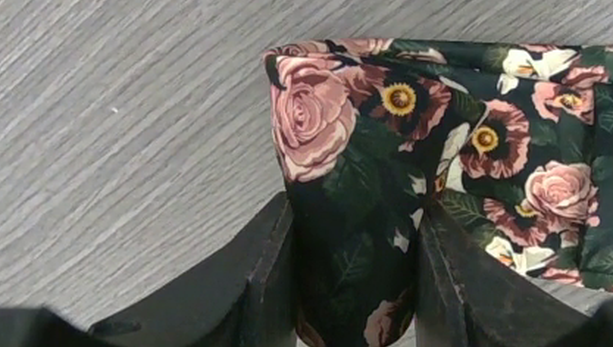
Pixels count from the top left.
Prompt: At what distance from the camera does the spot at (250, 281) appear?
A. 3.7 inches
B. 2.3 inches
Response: A

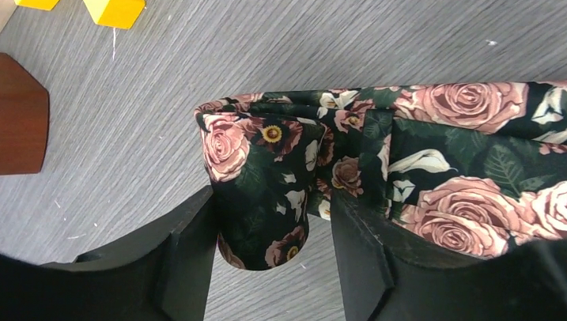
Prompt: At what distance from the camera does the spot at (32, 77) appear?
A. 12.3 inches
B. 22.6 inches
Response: A

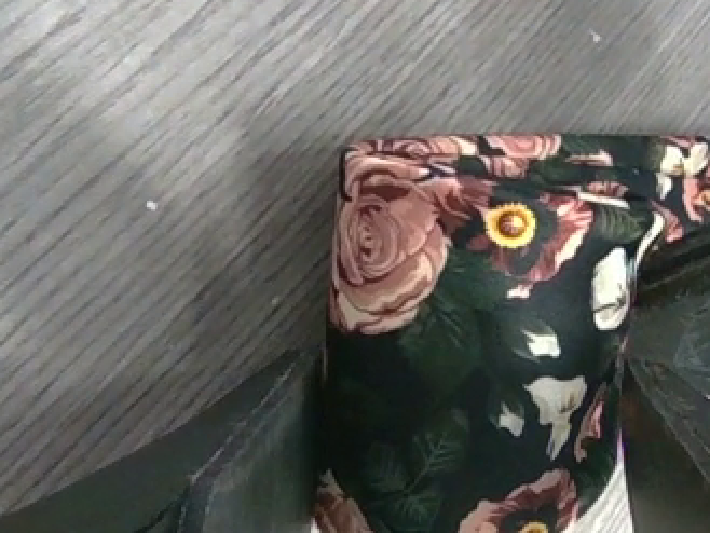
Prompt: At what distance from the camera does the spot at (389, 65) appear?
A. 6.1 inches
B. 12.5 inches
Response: A

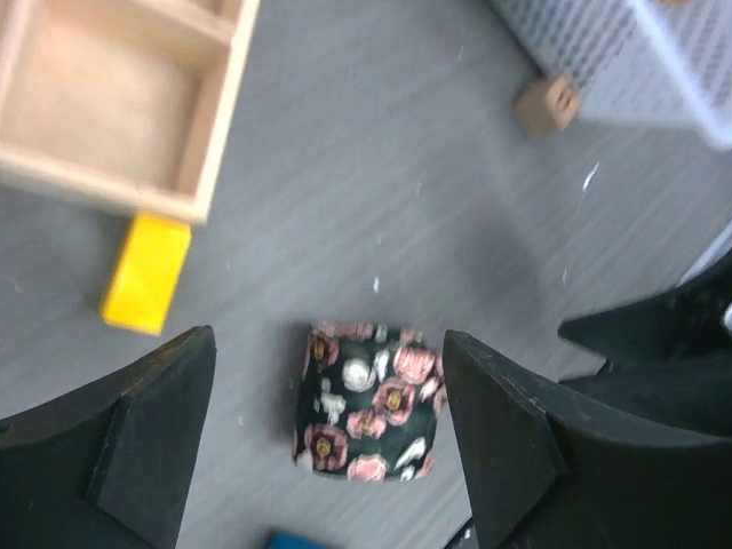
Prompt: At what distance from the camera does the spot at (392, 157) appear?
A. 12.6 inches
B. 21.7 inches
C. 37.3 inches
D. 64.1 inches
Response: A

